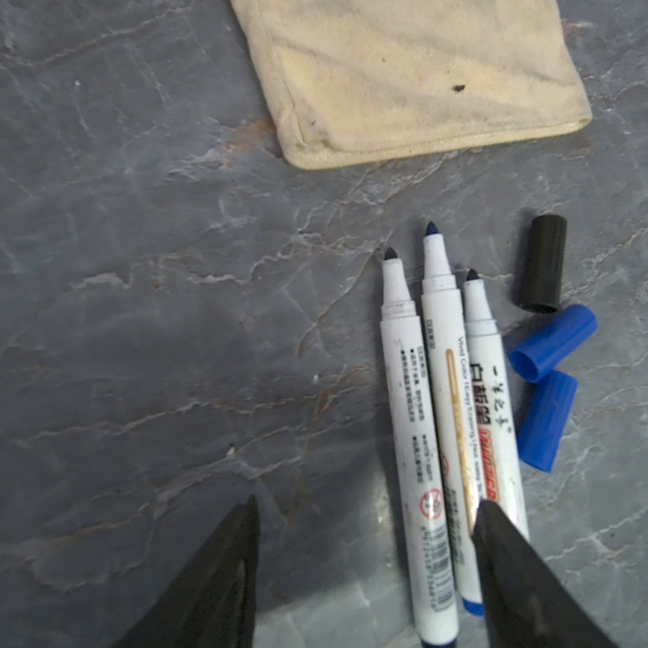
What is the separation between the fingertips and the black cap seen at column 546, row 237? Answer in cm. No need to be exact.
12 centimetres

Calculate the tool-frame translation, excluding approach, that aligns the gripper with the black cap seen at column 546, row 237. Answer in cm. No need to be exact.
right by 7 centimetres / up by 5 centimetres

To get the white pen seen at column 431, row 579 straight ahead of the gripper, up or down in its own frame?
down

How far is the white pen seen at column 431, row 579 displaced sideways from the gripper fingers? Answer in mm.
right by 25 millimetres

